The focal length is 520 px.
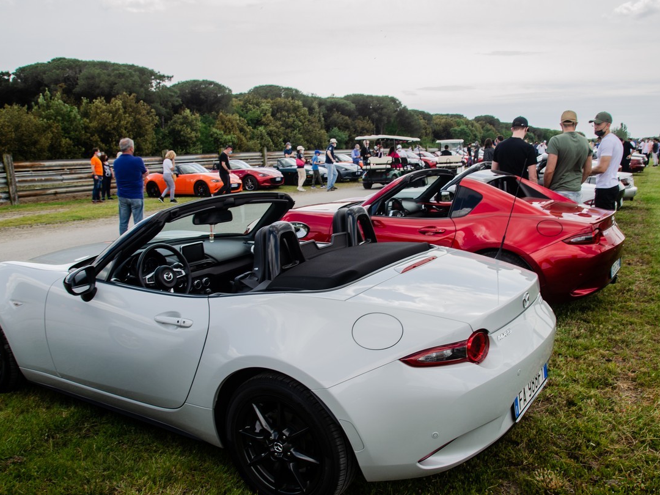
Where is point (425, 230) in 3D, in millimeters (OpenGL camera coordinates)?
(921, 163, -4956)

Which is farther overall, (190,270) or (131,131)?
(131,131)

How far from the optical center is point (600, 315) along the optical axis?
15.2 ft

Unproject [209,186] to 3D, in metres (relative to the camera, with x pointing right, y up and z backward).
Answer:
(-4.18, 2.12, -18.10)

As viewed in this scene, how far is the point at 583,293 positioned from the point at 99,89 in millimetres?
46977

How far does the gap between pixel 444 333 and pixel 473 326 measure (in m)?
0.15

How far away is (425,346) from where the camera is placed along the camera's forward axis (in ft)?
6.64

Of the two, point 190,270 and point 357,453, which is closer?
point 357,453

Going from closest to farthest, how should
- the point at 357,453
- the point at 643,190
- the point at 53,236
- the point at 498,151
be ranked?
the point at 357,453 → the point at 498,151 → the point at 53,236 → the point at 643,190

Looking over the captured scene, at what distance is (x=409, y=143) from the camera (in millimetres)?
51373

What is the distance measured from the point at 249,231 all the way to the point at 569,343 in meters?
2.62

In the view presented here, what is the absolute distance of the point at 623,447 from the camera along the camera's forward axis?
2.62 m

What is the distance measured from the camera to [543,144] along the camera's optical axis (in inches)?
1249

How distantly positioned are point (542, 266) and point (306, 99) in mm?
74713

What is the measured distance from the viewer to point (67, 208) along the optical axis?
1661 cm

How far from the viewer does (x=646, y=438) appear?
8.82 feet

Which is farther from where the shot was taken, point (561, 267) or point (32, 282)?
point (561, 267)

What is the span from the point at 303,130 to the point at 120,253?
61379 millimetres

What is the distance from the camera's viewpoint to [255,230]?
3.76 meters

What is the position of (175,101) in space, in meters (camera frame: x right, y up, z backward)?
(-14.92, 14.06, -50.04)

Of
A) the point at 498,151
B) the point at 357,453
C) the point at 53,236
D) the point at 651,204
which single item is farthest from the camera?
the point at 651,204

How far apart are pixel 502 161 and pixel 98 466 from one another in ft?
18.1

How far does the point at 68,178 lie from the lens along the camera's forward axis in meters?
19.9
